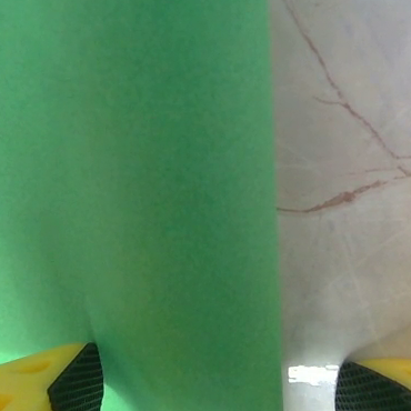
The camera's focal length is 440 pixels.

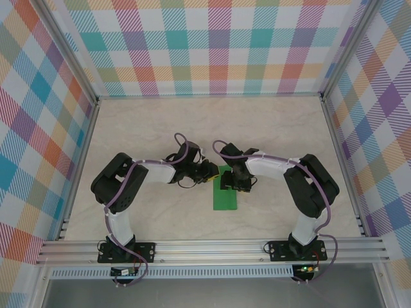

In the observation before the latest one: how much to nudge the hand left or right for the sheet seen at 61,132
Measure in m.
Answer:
0.028m left
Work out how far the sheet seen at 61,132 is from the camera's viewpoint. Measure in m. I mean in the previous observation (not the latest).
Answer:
0.072m
